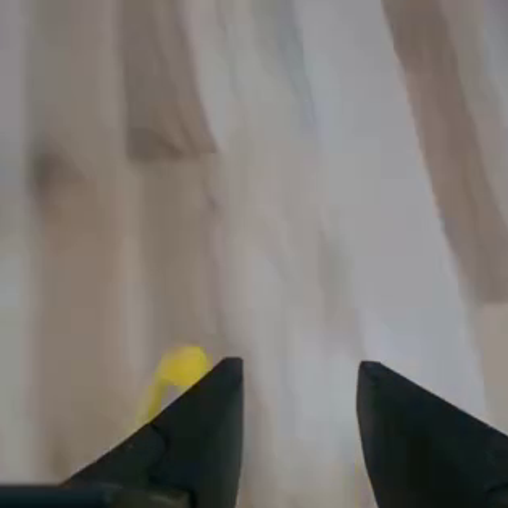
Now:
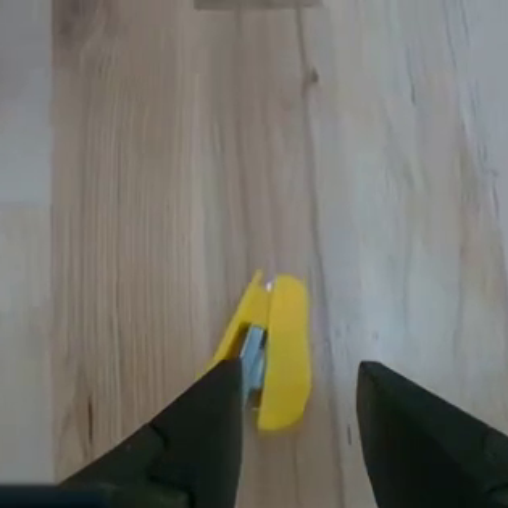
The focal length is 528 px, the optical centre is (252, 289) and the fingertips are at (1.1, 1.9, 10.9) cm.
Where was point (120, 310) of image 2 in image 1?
[81, 385]
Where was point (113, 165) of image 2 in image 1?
[74, 279]
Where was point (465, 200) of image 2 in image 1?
[329, 283]
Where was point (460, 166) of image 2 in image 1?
[324, 261]
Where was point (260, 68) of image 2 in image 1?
[175, 201]
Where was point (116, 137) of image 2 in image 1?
[75, 259]
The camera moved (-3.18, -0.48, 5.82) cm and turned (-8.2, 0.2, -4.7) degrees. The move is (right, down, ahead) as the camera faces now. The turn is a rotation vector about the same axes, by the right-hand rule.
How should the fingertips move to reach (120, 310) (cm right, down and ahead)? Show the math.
Match in image 1: (81, 385)
Lens distortion: small
Without the rotation = (81, 385) rotated by (8.2, -0.2, 4.7) degrees = (77, 294)
Parallax in x = 77 - 120 = -43 px
Pixels from centre = 77 - 252 = -175 px
Depth = (focal length * move right - pixels from centre * move ahead) / parallax = (528 * (-3.18) - (-175) * 5.82) / (-43) = (-1679.04 - (-1018.5)) / (-43) = -660.54 / (-43) = 15.4 cm
Right of the camera = (x - centre x) * depth / focal length = (120 - 252) * 15.4 / 528 = -3.9 cm
Down from the camera = (y - centre y) * depth / focal length = (310 - 289) * 15.4 / 528 = 0.6 cm
Offset = (right, down, depth) - fingertips = (-3.9, 0.6, 15.4) - (1.1, 1.9, 10.9) = (-5.0, -1.3, 4.5) cm
If I closed now, would that point be between the fingertips? no
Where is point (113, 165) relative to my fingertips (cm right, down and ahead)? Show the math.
Match in image 1: (74, 279)
Lens distortion: small
Without the rotation = (74, 279) rotated by (8.2, -0.2, 4.7) degrees = (74, 188)
Parallax in x = 74 - 113 = -39 px
Pixels from centre = 74 - 252 = -178 px
Depth = (focal length * move right - pixels from centre * move ahead) / parallax = (528 * (-3.18) - (-178) * 5.82) / (-39) = (-1679.04 - (-1035.96)) / (-39) = -643.08 / (-39) = 16.5 cm
Right of the camera = (x - centre x) * depth / focal length = (113 - 252) * 16.5 / 528 = -4.3 cm
Down from the camera = (y - centre y) * depth / focal length = (165 - 289) * 16.5 / 528 = -3.9 cm
Offset = (right, down, depth) - fingertips = (-4.3, -3.9, 16.5) - (1.1, 1.9, 10.9) = (-5.4, -5.8, 5.6) cm
If I closed now, would that point be between the fingertips? no
